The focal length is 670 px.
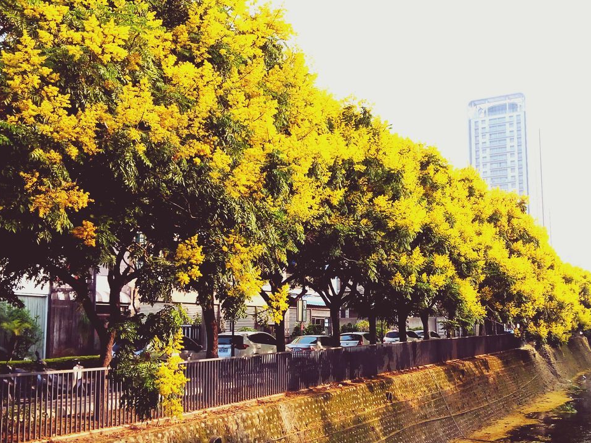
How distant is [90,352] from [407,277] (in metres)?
17.3

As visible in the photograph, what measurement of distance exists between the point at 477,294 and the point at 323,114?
663 inches

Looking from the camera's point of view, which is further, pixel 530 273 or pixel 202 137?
pixel 530 273

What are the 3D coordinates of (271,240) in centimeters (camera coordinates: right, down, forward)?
(-56, 45, 1537)

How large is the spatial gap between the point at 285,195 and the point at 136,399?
6.43m

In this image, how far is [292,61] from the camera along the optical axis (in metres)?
18.8

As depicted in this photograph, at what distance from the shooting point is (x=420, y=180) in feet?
98.5

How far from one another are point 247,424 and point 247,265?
4935 millimetres

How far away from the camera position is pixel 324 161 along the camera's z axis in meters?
19.5

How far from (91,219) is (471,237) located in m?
23.9

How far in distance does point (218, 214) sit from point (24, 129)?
4171 millimetres

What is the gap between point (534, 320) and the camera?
48029 millimetres

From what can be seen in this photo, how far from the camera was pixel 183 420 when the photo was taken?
15515mm

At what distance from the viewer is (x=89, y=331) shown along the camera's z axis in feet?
107

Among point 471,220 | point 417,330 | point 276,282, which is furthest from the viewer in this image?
point 417,330

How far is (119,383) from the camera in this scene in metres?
13.8

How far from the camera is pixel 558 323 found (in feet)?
169

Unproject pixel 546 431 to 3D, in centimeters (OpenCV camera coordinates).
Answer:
(1170, 978, 3087)

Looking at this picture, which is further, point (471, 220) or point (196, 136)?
point (471, 220)

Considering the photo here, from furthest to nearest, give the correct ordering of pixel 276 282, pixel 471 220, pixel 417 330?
1. pixel 417 330
2. pixel 471 220
3. pixel 276 282

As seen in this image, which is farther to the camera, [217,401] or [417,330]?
[417,330]

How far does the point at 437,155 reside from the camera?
3080 cm

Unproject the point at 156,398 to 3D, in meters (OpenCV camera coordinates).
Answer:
(-2.69, 3.41, 12.89)
